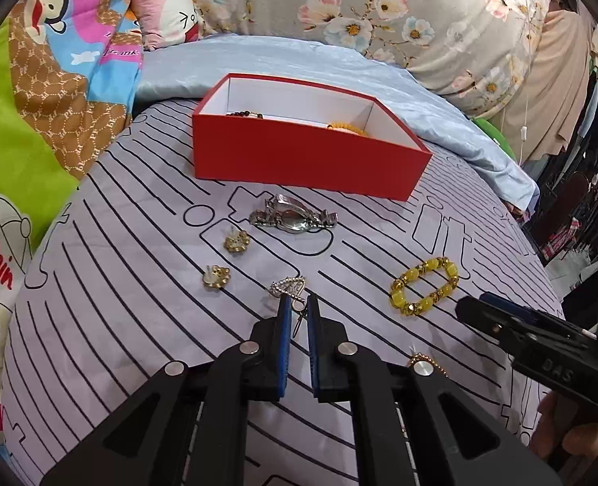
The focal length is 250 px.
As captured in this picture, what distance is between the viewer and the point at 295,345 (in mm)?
139

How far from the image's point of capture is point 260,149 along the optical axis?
195 mm

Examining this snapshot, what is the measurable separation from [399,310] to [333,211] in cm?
10.4

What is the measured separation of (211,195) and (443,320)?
0.22 meters

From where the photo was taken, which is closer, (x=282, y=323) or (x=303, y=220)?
(x=282, y=323)

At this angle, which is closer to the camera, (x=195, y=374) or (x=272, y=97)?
(x=195, y=374)

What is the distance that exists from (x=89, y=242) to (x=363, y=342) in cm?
21.5

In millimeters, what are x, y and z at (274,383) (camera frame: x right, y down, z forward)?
(-8, 44, 67)

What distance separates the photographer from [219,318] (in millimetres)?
138

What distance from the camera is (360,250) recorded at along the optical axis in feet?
0.65

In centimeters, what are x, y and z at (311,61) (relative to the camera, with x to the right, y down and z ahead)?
(3.9, -57.0, 61.4)

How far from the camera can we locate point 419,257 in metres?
0.21

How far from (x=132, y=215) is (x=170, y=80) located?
29.1 cm

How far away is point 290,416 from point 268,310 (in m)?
0.07

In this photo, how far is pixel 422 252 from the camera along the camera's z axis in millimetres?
212

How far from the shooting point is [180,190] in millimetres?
196

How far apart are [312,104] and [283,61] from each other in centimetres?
32.9

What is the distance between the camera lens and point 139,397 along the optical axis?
4.9 centimetres

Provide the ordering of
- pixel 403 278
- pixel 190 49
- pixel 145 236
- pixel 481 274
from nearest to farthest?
pixel 145 236 → pixel 403 278 → pixel 481 274 → pixel 190 49

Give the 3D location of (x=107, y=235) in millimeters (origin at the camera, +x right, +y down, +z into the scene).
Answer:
(-149, -5, 148)

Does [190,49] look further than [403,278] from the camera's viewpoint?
Yes

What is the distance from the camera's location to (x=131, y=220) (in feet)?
0.53

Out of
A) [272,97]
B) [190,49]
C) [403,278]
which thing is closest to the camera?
[403,278]
